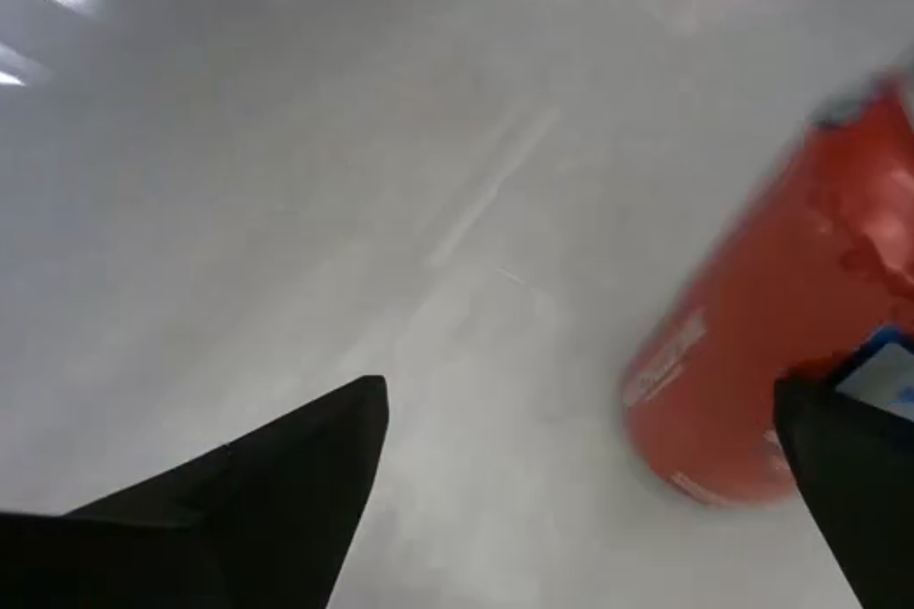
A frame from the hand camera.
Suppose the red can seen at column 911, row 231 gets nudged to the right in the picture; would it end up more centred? no
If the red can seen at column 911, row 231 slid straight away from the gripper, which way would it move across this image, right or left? right
